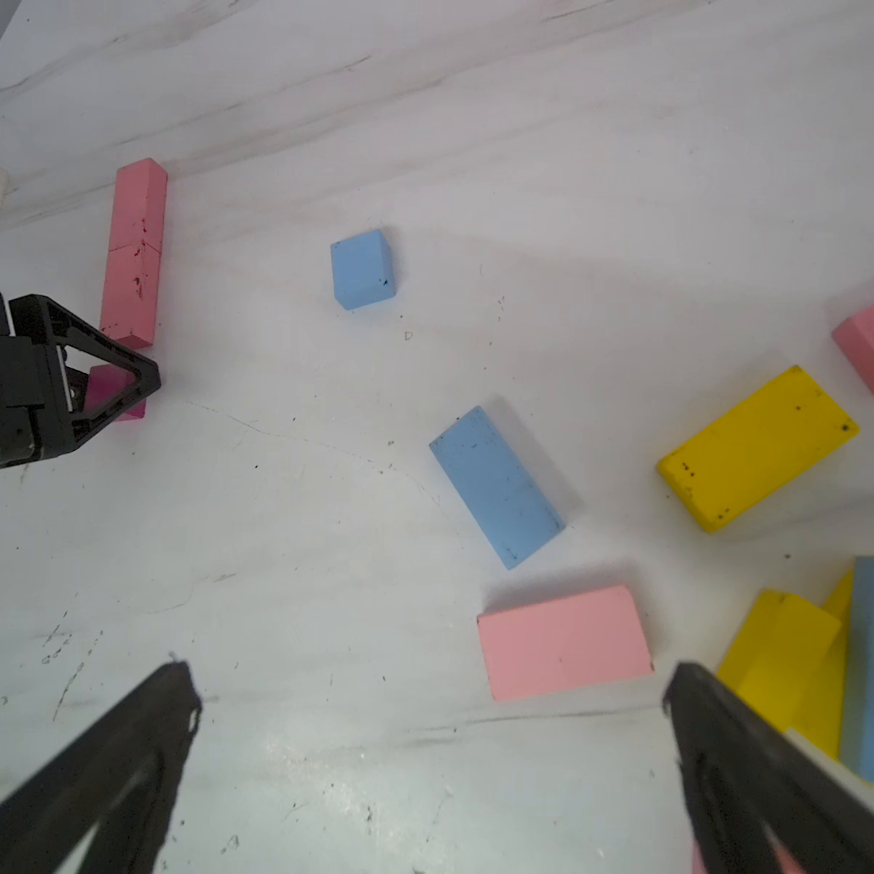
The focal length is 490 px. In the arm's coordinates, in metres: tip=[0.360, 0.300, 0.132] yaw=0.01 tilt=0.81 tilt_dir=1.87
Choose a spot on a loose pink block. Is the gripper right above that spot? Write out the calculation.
Loose pink block: at (564, 642)
Going straight down, the gripper lands at: (505, 640)
Gap right in the picture: about 0.023 m
Gap up in the picture: about 0.000 m
Picture right, in the arm's axes = (cos(yaw), sin(yaw)) = (cos(0.01), sin(0.01)) = (1.000, 0.010)
Picture up, in the arm's axes = (-sin(yaw), cos(yaw)) = (-0.010, 1.000)
Move = gap right * picture right + gap up * picture up = 0.023 * (1.000, 0.010) + 0.000 * (-0.010, 1.000) = (0.023, 0.000) m
New position = tip + move = (0.360, 0.300) + (0.023, 0.000) = (0.383, 0.300) m
Distance to move = sqrt(0.023^2 + 0.000^2) = 0.023 m
Lined up (within 0.02 m)? 0.023 >= 0.02, so no
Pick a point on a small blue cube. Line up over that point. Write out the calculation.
Small blue cube: at (360, 269)
Going straight down, the gripper lands at: (505, 640)
Gap right in the picture: about -0.065 m
Gap up in the picture: about 0.163 m
Picture right, in the arm's axes = (cos(yaw), sin(yaw)) = (cos(0.01), sin(0.01)) = (1.000, 0.010)
Picture up, in the arm's axes = (-sin(yaw), cos(yaw)) = (-0.010, 1.000)
Move = gap right * picture right + gap up * picture up = -0.065 * (1.000, 0.010) + 0.163 * (-0.010, 1.000) = (-0.067, 0.162) m
New position = tip + move = (0.360, 0.300) + (-0.067, 0.162) = (0.293, 0.462) m
Distance to move = sqrt((-0.067)^2 + 0.162^2) = 0.175 m
Lined up already (within 0.02 m)? 0.175 >= 0.02, so no
